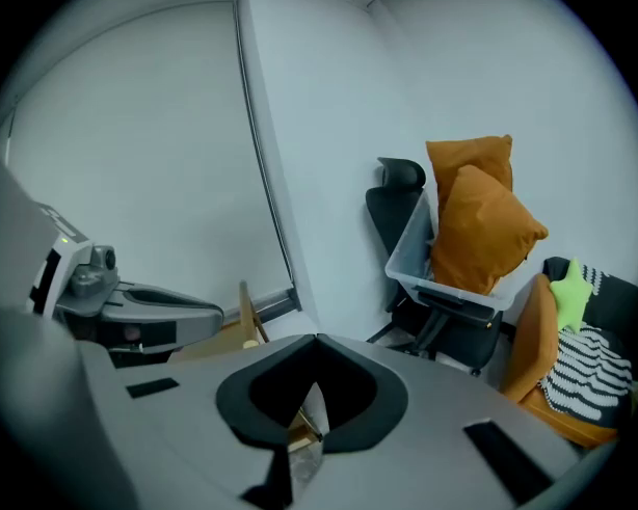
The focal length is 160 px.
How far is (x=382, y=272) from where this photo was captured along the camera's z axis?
889mm

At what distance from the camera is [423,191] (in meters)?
0.713

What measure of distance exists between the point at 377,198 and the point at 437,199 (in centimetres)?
36.0

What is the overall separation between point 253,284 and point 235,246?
0.189 m

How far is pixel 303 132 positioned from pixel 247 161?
263 millimetres

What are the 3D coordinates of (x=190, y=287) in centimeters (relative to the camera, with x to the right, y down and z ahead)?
(-55.6, 13.7, 55.7)

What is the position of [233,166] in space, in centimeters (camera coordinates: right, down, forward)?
(-35.0, -36.7, 55.0)

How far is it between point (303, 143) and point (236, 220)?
0.402 metres

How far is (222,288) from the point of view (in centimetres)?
62.3

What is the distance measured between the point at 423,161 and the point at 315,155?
2.826 ft

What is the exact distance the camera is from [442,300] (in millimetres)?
388

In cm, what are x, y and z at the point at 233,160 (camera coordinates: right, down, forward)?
(-35.1, -39.3, 54.4)

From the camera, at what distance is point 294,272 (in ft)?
2.474

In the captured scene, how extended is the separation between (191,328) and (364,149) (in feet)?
2.747

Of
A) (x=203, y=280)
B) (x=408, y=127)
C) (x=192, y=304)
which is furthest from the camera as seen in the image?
(x=408, y=127)

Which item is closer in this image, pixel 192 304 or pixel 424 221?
pixel 192 304

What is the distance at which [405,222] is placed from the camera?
671 mm

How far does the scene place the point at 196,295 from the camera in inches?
22.63

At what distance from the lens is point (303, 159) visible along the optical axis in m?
0.513

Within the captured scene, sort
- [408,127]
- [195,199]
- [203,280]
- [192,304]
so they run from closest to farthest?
[192,304]
[195,199]
[203,280]
[408,127]

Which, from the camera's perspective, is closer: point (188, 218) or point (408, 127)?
point (188, 218)

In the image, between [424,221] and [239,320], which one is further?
[424,221]

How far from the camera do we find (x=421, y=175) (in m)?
0.695
